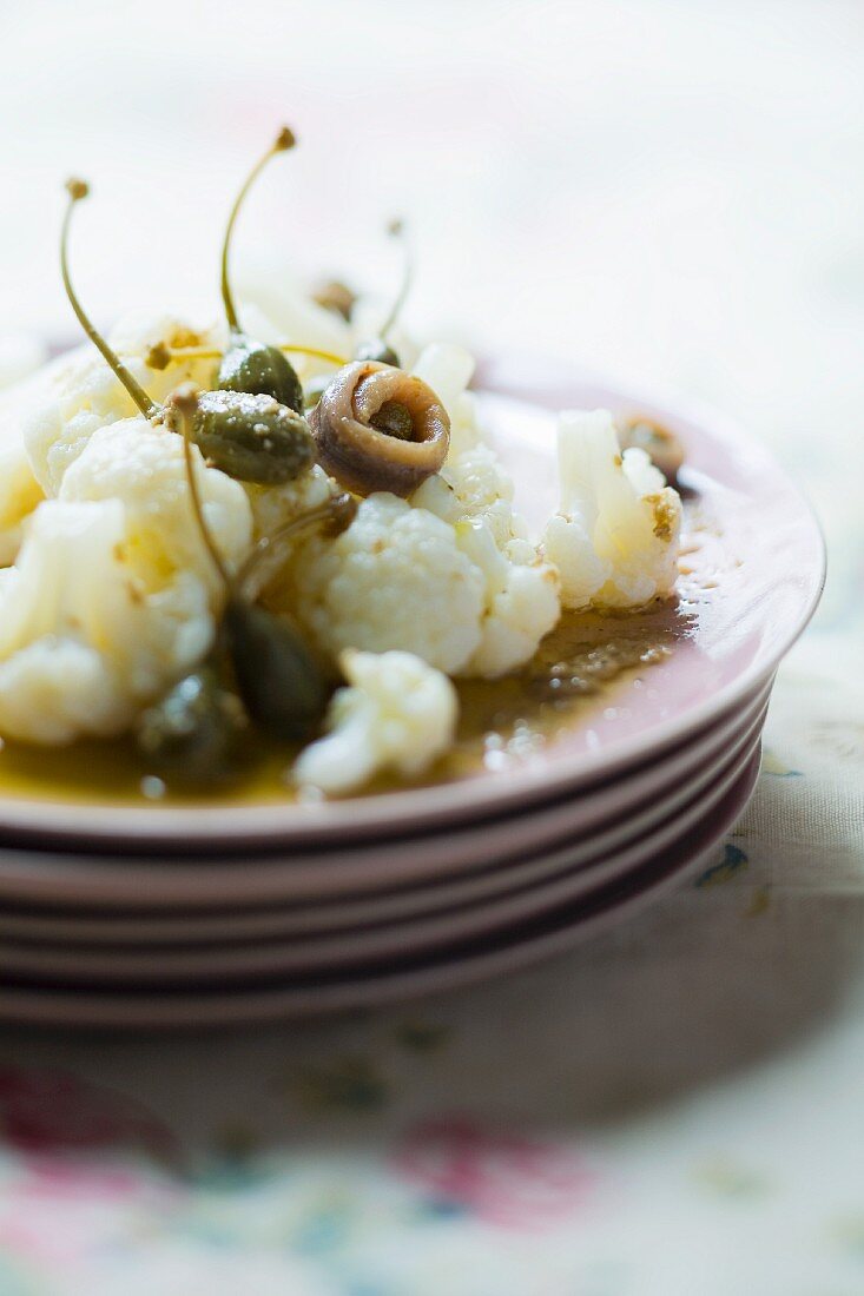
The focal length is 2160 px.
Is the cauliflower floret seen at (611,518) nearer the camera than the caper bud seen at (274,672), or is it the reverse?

Pretty sure it's the caper bud.

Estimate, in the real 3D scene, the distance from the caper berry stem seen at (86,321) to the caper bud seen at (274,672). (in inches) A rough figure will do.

Somewhere around 3 inches.

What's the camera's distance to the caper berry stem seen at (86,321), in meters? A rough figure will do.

Approximately 0.34 meters.

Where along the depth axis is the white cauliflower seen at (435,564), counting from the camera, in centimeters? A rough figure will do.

Somewhere near 32 centimeters.

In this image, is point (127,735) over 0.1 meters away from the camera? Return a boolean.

true

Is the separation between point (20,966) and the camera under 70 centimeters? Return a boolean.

true

